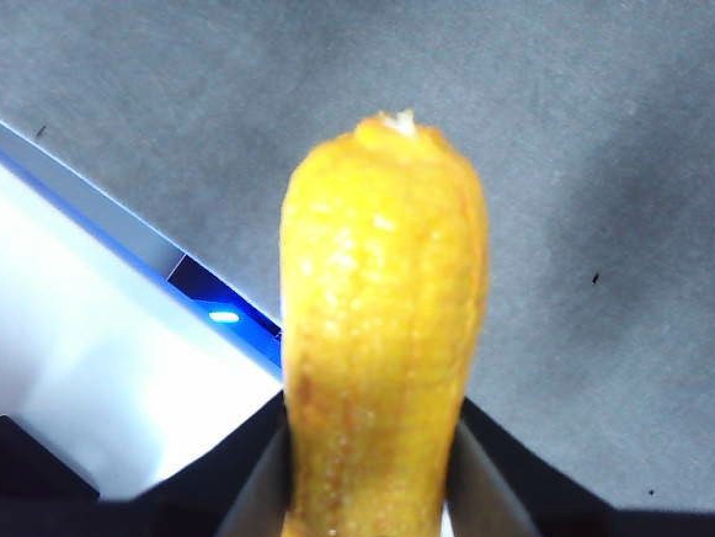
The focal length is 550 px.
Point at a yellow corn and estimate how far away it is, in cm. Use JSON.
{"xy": [382, 357], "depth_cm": 9.5}
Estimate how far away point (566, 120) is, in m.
0.317
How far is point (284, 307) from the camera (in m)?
0.104
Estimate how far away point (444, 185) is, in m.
0.095
